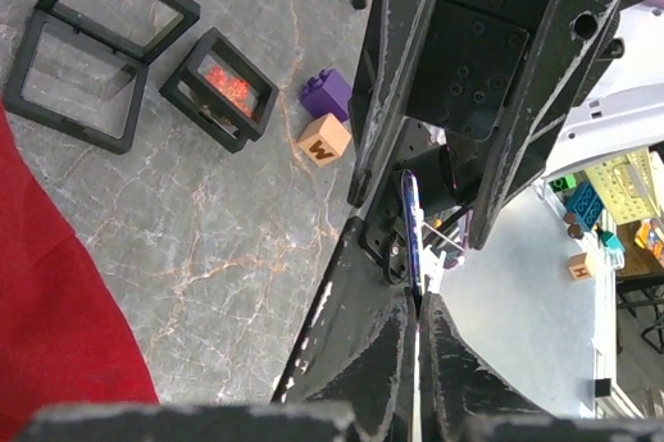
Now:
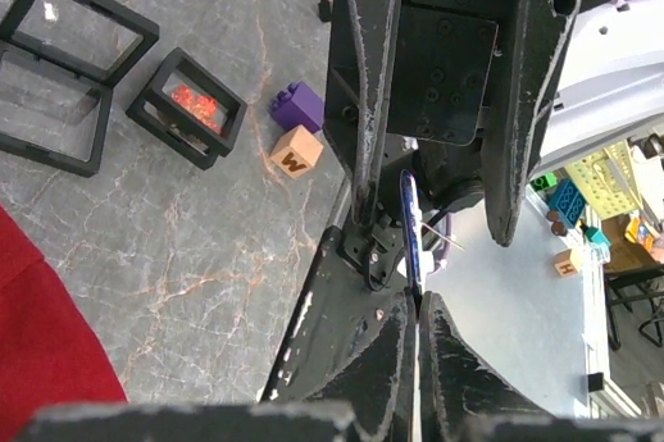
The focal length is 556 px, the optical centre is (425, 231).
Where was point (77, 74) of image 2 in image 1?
[114, 50]
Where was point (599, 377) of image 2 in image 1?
[606, 383]
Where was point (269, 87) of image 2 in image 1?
[300, 73]
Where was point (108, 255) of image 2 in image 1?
[136, 234]
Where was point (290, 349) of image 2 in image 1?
[308, 338]
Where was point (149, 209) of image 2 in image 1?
[177, 190]
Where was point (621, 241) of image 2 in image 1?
[630, 246]
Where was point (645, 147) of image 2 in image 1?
out of view
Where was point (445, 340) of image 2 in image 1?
on the gripper
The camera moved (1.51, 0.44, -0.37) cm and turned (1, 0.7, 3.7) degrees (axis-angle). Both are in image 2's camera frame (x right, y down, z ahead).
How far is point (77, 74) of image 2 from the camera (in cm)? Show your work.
In image 1: (114, 50)
Lens distortion: small
Without the rotation = (114, 50) rotated by (-1, -0.7, -3.7) degrees = (96, 80)
Disparity in x = 96 − 77 = 19 px
Pixels from centre = 96 − 425 = -329 px
Depth = (focal length × move right − pixels from centre × move ahead) ÷ disparity = (556 × 1.51 − (-329) × (-0.37)) ÷ 19 = (839.56 − 121.73) ÷ 19 = 717.83 ÷ 19 = 37.8 cm
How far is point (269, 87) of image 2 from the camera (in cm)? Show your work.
In image 1: (300, 73)
Lens distortion: small
Without the rotation = (300, 73) rotated by (-1, -0.7, -3.7) degrees = (284, 92)
Disparity in x = 284 − 269 = 15 px
Pixels from centre = 284 − 425 = -141 px
Depth = (focal length × move right − pixels from centre × move ahead) ÷ disparity = (556 × 1.51 − (-141) × (-0.37)) ÷ 15 = (839.56 − 52.17) ÷ 15 = 787.39 ÷ 15 = 52.5 cm
